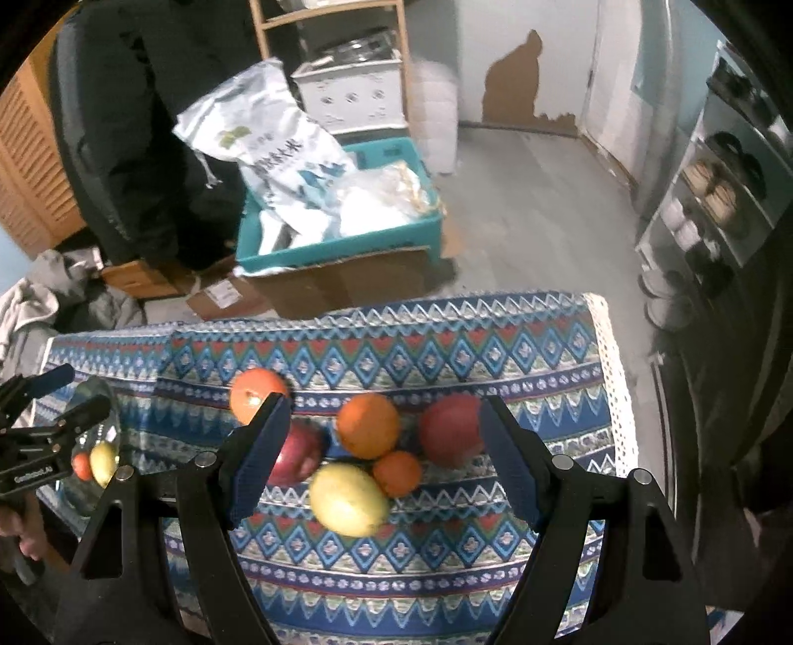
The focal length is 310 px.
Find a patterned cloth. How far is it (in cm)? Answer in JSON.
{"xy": [439, 574], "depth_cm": 22.3}
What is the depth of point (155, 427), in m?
0.297
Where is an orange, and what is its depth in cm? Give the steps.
Pixel: (367, 421)
Edges: (337, 434), (399, 418)
Size in the image = √((399 - 337)² + (434 - 418)²) = 64 px
Real size ≈ 6.0 cm
Depth = focal length · real size / size in the image = 310 · 6.0 / 64 = 29.1 cm
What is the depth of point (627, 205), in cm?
93.1
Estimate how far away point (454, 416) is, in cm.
24.8
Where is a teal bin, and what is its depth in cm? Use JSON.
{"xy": [378, 153], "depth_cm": 58.5}
